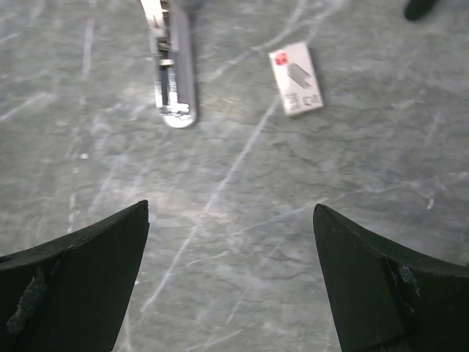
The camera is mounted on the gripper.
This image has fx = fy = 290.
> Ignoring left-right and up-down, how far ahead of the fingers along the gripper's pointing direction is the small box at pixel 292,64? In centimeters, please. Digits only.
13.6
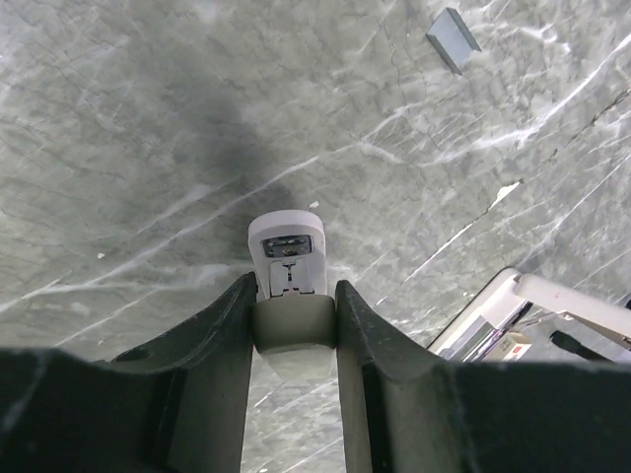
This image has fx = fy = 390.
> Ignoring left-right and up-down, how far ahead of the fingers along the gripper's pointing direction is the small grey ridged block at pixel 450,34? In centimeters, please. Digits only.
9.2
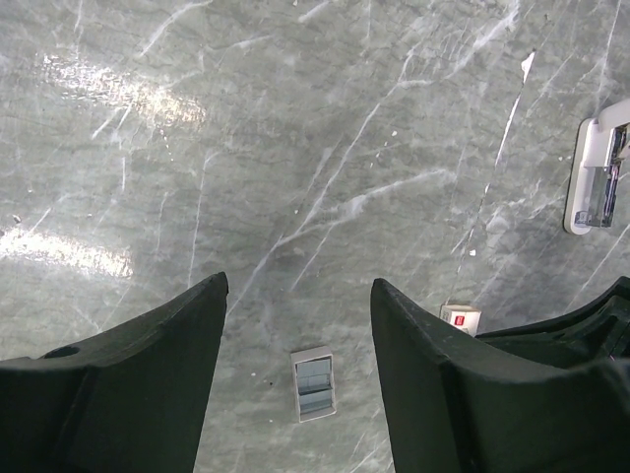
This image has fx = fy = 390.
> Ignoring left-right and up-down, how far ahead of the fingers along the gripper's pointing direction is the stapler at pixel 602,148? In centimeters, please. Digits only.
19.2
